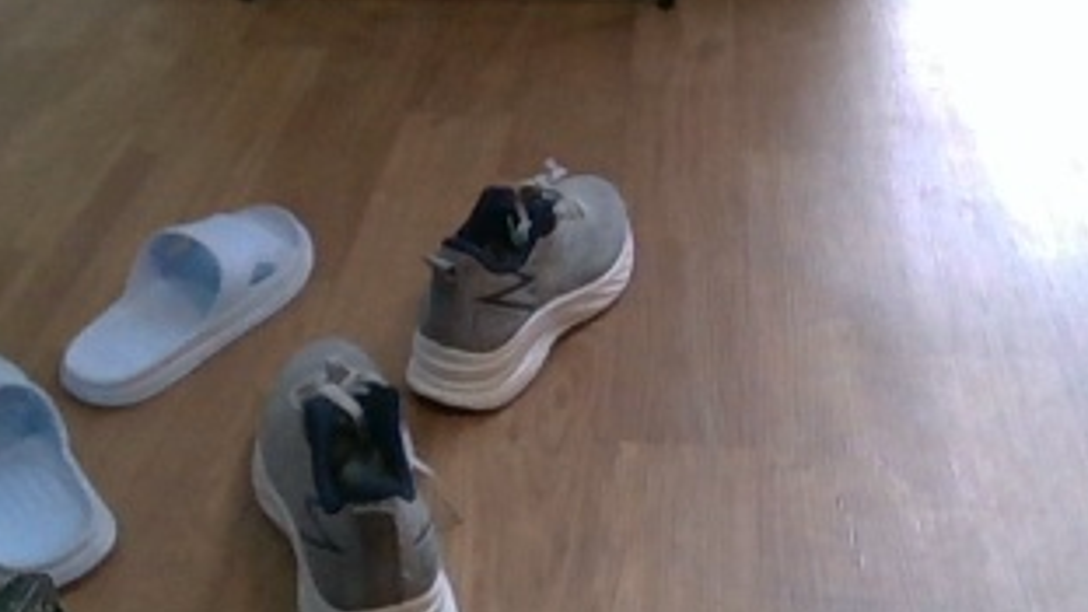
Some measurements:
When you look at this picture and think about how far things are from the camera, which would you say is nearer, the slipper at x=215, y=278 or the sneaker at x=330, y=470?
sneaker
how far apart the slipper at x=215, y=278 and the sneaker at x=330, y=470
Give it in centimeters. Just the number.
31.9
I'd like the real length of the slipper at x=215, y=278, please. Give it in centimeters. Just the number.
21.3
